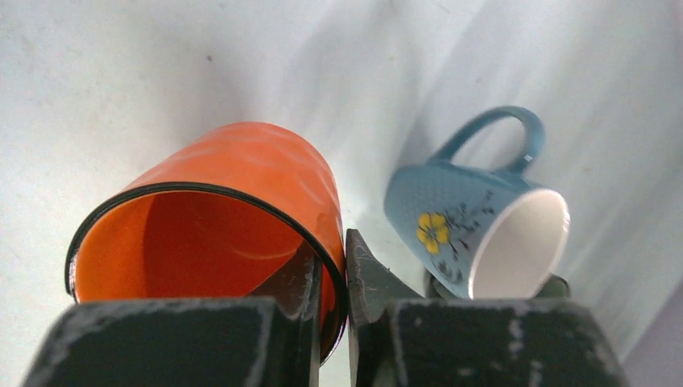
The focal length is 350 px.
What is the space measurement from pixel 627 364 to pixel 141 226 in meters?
0.997

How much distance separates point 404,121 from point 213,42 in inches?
5.42

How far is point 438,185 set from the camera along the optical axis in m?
0.220

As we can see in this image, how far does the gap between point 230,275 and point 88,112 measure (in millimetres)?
105

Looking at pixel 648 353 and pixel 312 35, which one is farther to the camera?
pixel 648 353

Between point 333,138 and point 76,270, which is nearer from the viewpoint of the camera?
point 76,270

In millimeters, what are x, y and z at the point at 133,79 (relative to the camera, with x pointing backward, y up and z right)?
(-170, 57, -104)

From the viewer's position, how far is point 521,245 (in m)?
0.229

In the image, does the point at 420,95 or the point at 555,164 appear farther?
the point at 555,164

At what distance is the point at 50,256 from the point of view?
180 mm

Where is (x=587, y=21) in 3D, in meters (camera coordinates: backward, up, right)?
(-0.309, 0.157, 0.220)

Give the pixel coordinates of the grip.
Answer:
[303,302]

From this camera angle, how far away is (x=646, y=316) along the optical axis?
2.275 feet

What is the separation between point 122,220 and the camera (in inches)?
4.84

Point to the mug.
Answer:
(234, 194)

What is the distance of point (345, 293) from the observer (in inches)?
3.08

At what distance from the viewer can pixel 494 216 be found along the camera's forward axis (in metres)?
0.176

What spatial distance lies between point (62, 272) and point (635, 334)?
948 millimetres

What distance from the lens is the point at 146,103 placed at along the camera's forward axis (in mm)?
176
